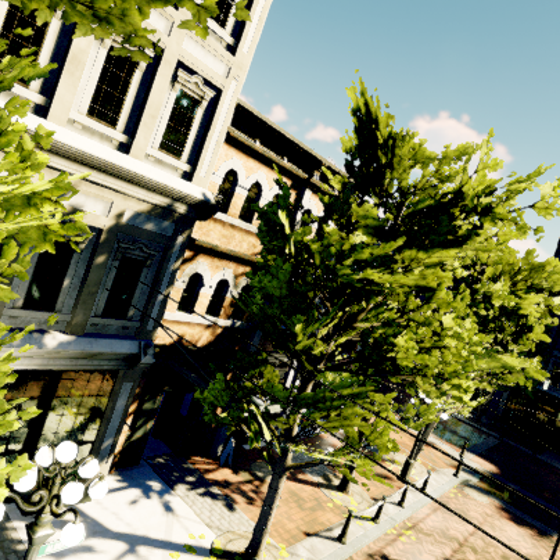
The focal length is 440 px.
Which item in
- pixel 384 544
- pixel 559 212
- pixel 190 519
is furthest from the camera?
pixel 384 544

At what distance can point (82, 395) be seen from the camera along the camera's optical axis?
988cm

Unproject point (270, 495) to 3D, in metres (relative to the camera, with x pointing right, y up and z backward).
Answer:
(-0.19, -4.68, -9.85)

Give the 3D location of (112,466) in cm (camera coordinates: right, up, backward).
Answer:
(-420, -468, -1146)

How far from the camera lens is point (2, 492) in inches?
165

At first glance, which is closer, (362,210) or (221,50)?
(362,210)

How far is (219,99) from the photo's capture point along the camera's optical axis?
9926 millimetres

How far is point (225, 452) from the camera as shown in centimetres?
1385

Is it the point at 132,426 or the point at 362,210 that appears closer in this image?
the point at 362,210

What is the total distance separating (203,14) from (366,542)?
13283 mm

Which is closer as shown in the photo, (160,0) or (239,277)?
(160,0)

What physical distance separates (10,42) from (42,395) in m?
6.49

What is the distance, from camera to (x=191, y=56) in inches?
358

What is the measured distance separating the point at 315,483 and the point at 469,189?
11.0m

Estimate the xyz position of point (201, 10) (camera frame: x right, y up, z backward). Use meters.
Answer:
(-0.59, 2.04, -3.28)

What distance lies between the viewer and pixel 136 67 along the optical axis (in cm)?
852

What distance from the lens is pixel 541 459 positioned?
27.2 metres

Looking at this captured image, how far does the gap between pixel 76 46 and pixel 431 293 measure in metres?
8.02

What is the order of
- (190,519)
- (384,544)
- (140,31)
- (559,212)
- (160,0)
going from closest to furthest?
(160,0) → (140,31) → (559,212) → (190,519) → (384,544)

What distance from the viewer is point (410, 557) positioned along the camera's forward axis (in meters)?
12.6

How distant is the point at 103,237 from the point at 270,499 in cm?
661

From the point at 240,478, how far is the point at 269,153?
372 inches

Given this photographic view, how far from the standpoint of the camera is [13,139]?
413 centimetres
